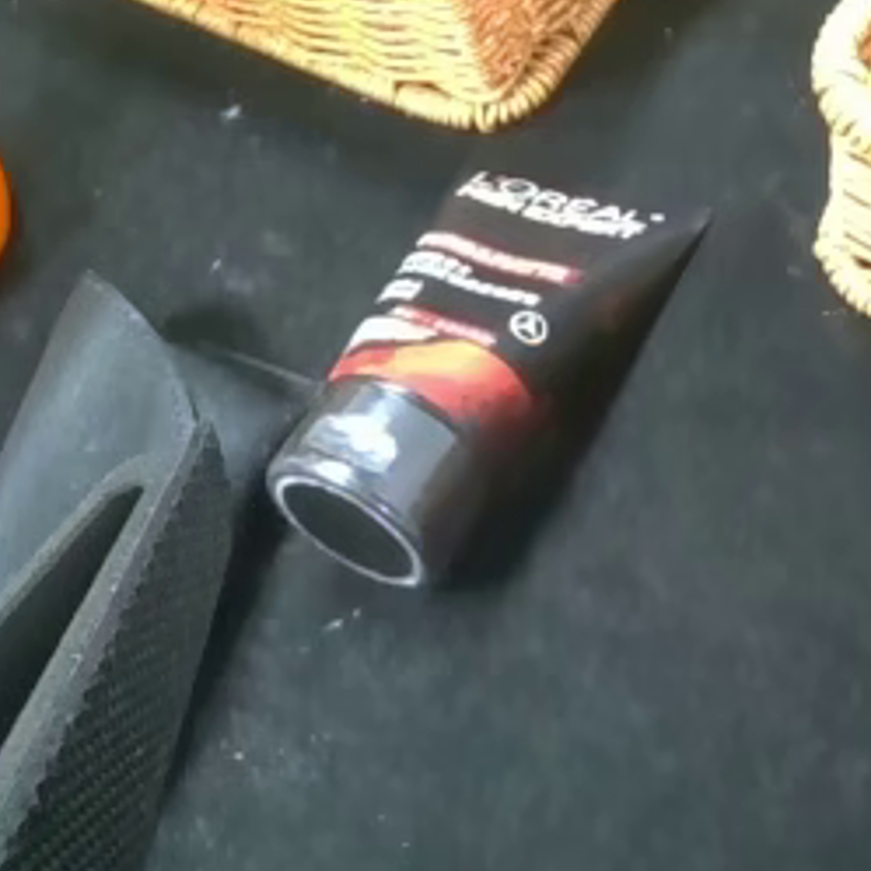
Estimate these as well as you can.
**Question:** Quick check: width of the black tube?
**Answer:** About 6.3 cm, judging by the image.

**Question:** camera to the black tube distance pls
**Answer:** Estimated at 27.0 cm.

